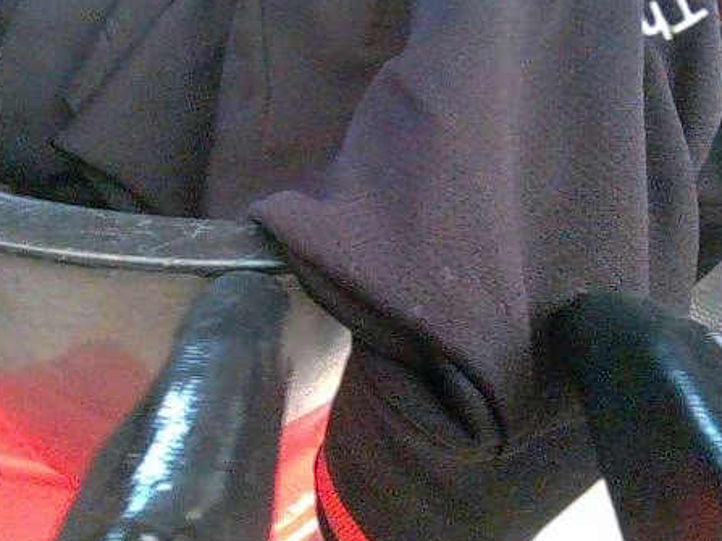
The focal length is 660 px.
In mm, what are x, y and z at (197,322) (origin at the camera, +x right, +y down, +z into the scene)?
(-21, 6, 83)

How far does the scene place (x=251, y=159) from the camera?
6.78 inches

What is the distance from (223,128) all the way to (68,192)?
2.58 inches

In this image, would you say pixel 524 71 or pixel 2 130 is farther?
pixel 2 130

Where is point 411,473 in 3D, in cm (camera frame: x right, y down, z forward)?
(0.9, 3.6, 11.7)

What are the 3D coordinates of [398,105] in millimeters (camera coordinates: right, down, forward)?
(6, -29, 112)

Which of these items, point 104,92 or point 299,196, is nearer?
point 299,196

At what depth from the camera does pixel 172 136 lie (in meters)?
0.186

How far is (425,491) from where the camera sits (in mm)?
118

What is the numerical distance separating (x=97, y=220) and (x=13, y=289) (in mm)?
25

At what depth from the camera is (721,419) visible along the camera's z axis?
0.215 feet

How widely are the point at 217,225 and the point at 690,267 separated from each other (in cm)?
9.1

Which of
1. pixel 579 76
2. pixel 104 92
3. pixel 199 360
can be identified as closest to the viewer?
pixel 199 360

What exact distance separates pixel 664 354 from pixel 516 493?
0.053 m

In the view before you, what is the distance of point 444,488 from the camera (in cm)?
11.6

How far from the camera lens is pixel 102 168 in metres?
0.186

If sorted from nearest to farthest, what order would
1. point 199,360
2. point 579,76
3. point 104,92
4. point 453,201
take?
point 199,360
point 453,201
point 579,76
point 104,92

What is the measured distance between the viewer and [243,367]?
7.3 cm

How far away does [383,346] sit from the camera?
0.334 ft

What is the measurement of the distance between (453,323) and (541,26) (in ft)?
0.234

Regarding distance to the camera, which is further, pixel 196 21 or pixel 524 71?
pixel 196 21

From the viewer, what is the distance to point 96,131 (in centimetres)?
18.4

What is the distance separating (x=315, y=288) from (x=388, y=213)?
0.053 feet
